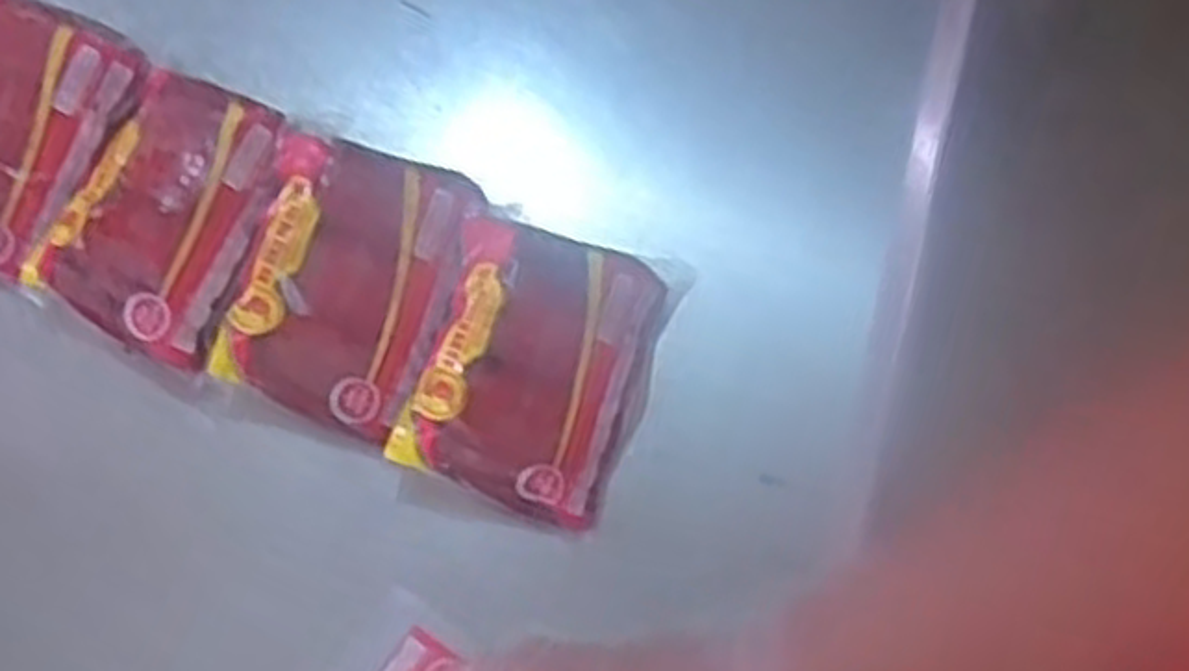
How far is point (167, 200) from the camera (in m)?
0.604
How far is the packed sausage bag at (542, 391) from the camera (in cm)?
60.3
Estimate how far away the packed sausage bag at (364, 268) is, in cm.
61.2
